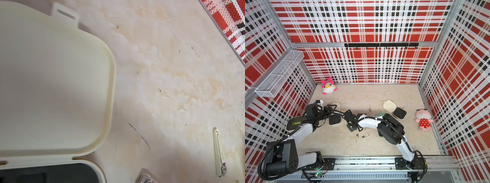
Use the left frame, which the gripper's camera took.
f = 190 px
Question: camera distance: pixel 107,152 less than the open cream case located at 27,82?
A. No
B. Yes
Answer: A

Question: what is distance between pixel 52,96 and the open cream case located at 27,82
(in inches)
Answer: 0.7 in

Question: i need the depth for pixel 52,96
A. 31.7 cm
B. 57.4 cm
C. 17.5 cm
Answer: C

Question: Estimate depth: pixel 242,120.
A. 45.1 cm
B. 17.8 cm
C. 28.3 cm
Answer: A

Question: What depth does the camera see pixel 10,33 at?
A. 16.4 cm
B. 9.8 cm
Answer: A

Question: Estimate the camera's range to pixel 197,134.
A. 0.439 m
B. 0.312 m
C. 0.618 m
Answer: B

